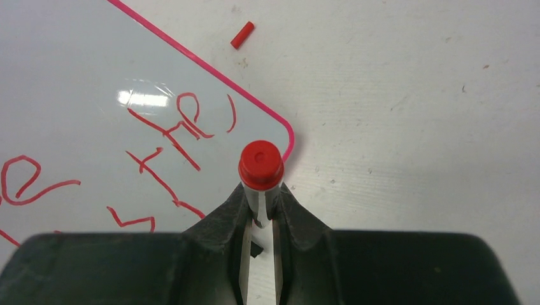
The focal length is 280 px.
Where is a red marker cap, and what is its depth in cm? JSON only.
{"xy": [261, 166], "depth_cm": 8.3}
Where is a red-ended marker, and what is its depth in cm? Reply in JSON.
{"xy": [241, 37], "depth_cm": 38.1}
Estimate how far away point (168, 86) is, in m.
0.270
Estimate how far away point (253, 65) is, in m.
0.367
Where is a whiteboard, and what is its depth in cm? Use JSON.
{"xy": [130, 125], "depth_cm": 26.6}
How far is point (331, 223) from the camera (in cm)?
27.5
